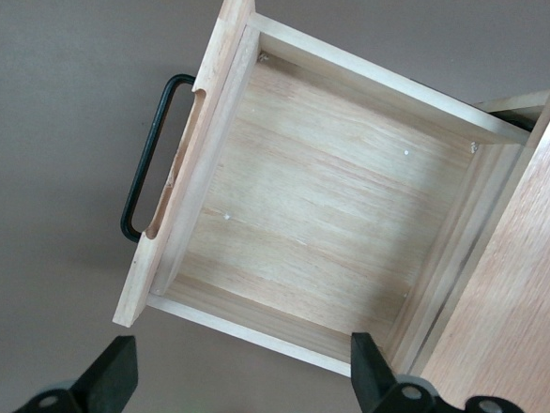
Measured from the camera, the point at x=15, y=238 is 0.611 metres away.
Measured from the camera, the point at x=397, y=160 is 0.412 metres away.
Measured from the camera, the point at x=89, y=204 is 0.606 metres away.
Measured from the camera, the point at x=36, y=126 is 0.579 metres away.
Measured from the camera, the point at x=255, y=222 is 0.420 metres away.
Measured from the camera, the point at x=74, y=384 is 0.112 metres away.
